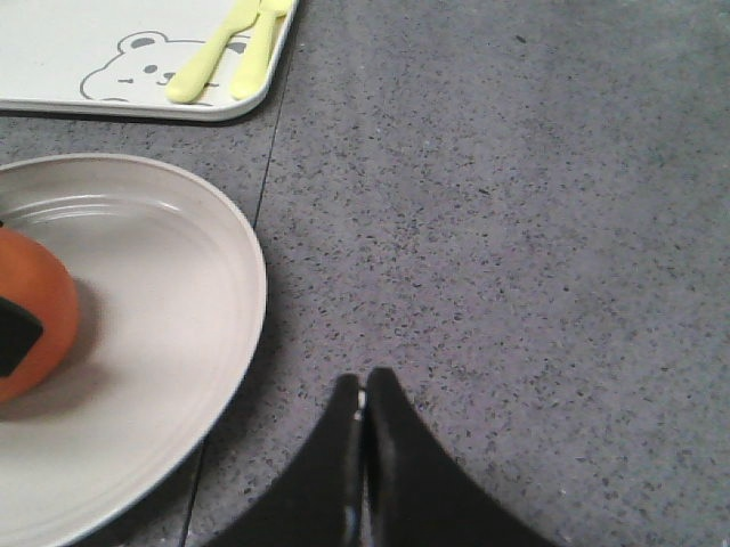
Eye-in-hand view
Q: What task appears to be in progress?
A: A rounded orange-red object appears to be in the process of being placed in or picked up from a pale dish.
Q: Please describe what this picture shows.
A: A speckled dark grey surface holds a pale round dish with a rounded orange-red object and black parts at the left edge, a white board with a bear drawing and two pale yellow utensil-like items at the top, and dark gripper tips at the bottom.
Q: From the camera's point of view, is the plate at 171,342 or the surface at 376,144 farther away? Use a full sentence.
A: Of the surface at 376,144 and the plate at 171,342, the one farther from the camera is the surface at 376,144.
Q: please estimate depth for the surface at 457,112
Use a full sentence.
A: The camera is separated from the surface at 457,112 by 368 millimetres.
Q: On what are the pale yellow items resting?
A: They are resting on the white board with the bear drawing.
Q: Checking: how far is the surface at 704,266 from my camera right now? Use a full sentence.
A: The distance from the camera to the surface at 704,266 is 282 millimetres.
